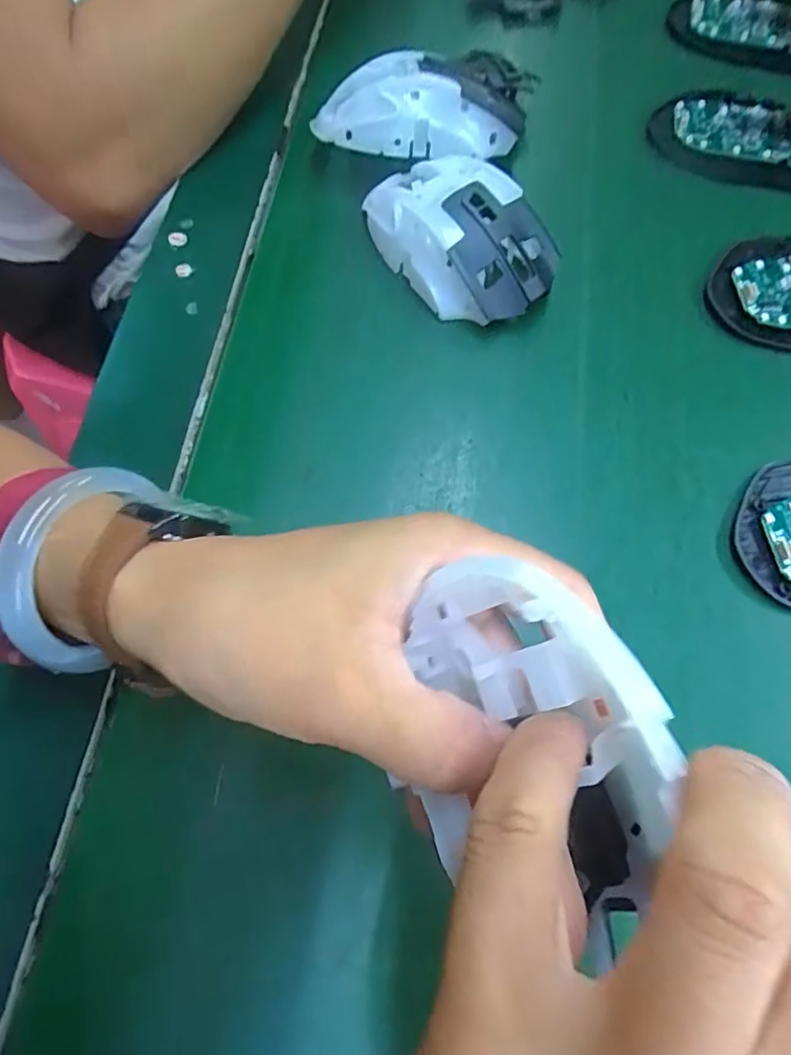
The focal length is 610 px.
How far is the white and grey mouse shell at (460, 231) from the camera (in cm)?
31.8
